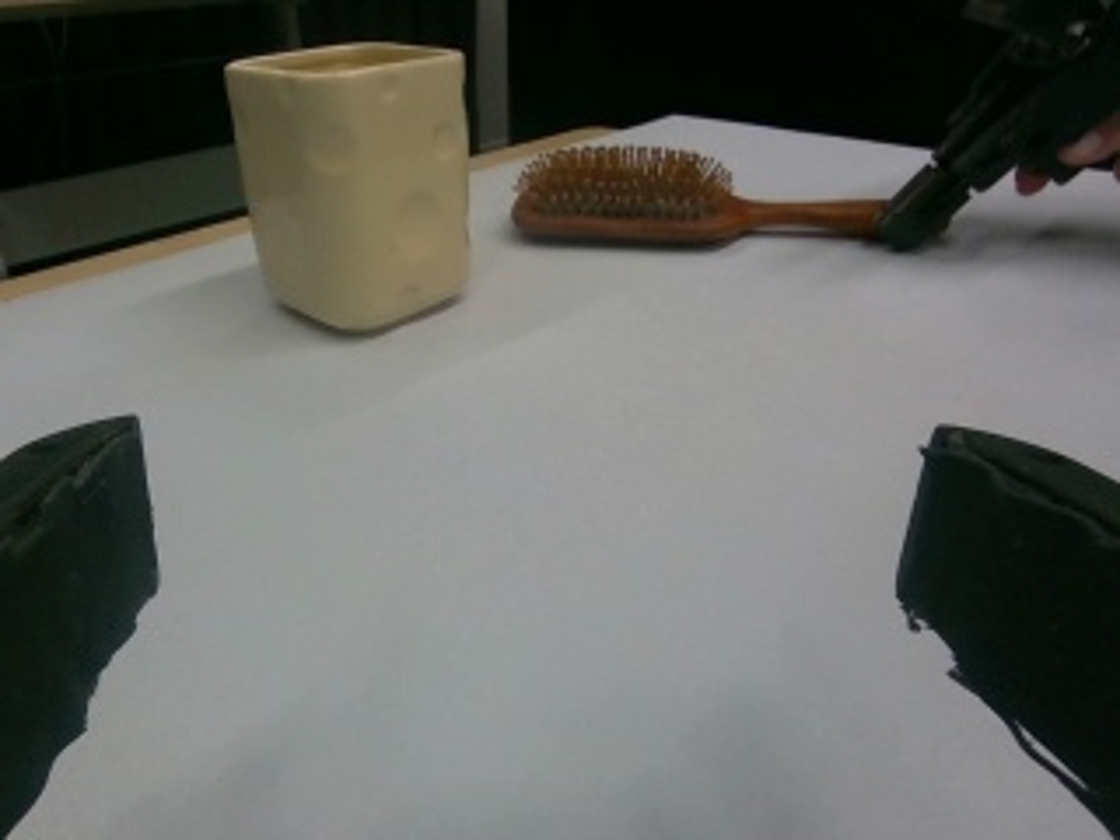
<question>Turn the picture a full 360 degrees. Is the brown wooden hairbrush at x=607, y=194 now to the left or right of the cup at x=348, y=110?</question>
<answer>right</answer>
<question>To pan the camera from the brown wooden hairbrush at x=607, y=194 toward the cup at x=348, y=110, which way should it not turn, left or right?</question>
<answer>right</answer>
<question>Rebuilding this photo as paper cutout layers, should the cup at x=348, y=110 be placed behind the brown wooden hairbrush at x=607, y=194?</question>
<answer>no</answer>
